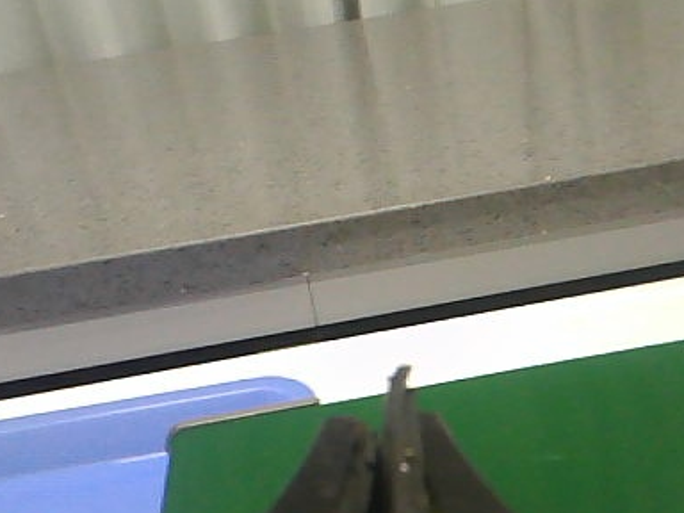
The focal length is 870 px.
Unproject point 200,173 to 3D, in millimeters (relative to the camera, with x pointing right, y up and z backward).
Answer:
(-115, 68, -720)

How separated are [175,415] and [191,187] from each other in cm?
21.4

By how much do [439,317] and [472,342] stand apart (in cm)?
4.5

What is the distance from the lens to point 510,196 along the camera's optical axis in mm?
594

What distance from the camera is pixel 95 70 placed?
1.138 metres

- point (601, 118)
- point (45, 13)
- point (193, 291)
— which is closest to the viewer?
point (193, 291)

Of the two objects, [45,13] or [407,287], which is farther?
[45,13]

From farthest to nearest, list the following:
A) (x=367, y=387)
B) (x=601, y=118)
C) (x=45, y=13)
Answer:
(x=45, y=13) → (x=601, y=118) → (x=367, y=387)

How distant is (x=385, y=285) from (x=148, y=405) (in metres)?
0.185

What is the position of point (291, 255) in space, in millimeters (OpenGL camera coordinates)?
(-35, 1, -605)

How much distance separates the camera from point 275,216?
0.615m

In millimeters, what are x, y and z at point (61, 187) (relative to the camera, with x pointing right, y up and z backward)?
(-232, 57, -739)

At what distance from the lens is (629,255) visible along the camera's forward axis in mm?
628

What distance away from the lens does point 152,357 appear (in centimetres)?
63.8

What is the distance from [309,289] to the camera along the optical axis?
62.1 centimetres

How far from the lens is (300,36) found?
1.148 meters

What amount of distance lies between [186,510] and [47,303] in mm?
259

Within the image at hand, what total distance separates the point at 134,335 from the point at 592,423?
347mm

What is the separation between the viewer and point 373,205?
23.87 inches

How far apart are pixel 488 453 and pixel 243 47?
85.0 cm

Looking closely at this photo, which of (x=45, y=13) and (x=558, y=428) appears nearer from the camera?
(x=558, y=428)

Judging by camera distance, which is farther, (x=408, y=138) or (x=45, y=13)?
(x=45, y=13)

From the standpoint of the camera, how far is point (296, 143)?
75.4cm
